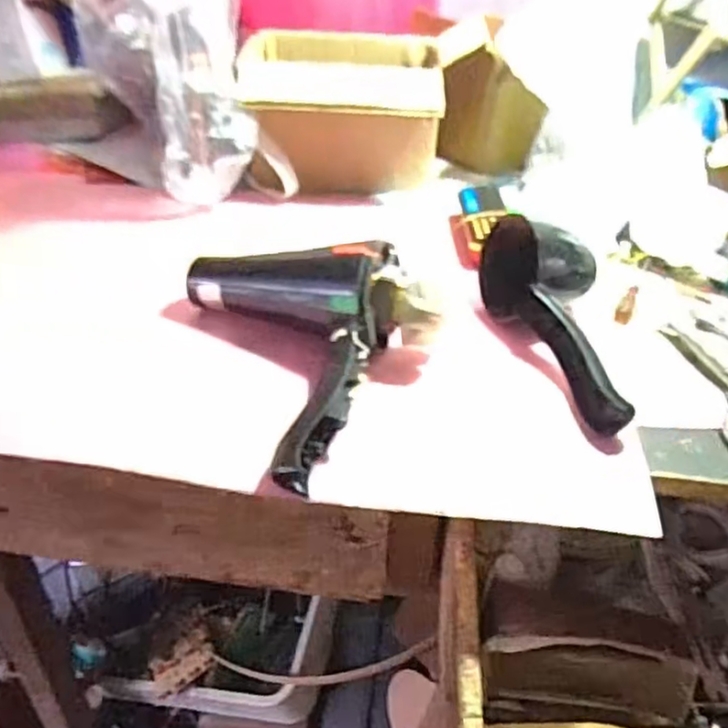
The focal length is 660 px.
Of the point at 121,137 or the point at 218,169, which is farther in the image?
the point at 121,137

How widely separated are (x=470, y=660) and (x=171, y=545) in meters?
0.272

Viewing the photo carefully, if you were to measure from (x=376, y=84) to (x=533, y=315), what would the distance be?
0.335m

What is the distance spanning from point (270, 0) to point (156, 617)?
0.816m

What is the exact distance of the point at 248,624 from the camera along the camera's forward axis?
2.807 ft

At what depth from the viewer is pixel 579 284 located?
56.4 centimetres

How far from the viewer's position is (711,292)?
1.966 ft

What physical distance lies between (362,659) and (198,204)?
58.7 cm

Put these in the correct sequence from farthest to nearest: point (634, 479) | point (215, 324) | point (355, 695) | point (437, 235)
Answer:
point (355, 695)
point (437, 235)
point (215, 324)
point (634, 479)

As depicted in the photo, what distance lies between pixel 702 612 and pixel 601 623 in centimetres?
9.9

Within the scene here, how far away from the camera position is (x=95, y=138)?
881 millimetres

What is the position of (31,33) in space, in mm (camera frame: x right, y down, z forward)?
(-412, -409, 818)

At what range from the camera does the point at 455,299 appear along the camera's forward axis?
596 millimetres

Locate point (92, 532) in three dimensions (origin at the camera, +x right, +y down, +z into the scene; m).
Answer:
(-0.232, 0.144, 0.564)

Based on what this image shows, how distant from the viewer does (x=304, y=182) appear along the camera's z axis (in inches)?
29.76

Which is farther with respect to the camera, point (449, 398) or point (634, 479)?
point (449, 398)

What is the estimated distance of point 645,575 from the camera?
1.734ft

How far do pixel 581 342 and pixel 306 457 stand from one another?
0.701 ft

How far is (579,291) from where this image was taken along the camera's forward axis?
56.7 centimetres

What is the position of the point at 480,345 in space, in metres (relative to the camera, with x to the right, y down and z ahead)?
(0.095, -0.015, 0.536)

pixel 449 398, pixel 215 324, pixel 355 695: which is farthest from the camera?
pixel 355 695

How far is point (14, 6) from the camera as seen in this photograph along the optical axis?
783mm

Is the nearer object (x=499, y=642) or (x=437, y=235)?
(x=499, y=642)
